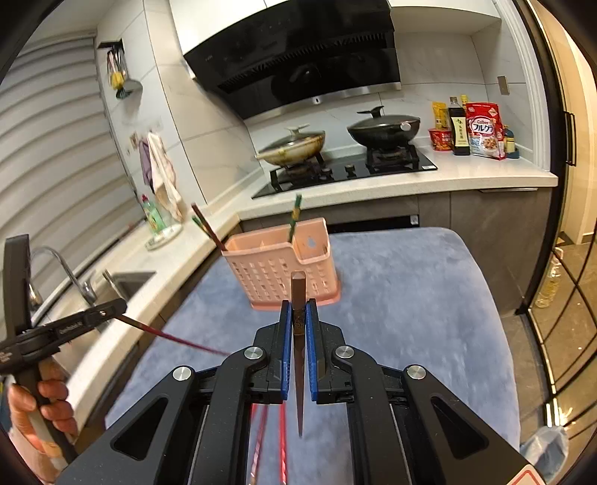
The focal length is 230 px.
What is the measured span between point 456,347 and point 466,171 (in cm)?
65.0

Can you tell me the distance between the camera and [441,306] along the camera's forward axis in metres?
0.331

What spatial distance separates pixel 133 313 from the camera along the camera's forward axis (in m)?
0.471

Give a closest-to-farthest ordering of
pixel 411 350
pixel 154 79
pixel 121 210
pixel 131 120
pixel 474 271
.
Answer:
pixel 411 350 → pixel 474 271 → pixel 154 79 → pixel 131 120 → pixel 121 210

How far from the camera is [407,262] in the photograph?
451 millimetres

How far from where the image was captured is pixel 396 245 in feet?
1.672

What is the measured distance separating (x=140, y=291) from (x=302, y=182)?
72.6cm

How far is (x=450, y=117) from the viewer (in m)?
0.700

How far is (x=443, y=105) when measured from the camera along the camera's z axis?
83.9cm

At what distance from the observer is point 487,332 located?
0.832 feet

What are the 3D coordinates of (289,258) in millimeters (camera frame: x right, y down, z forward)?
(-17, 13, 374)

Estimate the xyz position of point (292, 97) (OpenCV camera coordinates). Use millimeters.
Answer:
(-37, -786, 1003)

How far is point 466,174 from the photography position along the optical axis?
0.596 m

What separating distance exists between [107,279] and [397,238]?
42.53 inches

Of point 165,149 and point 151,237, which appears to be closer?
point 165,149

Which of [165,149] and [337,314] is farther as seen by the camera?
[165,149]

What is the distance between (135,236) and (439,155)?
1518 millimetres

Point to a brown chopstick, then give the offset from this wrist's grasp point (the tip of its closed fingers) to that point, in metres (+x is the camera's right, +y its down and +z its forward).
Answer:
(297, 299), offset (-0.002, -0.013, -0.017)
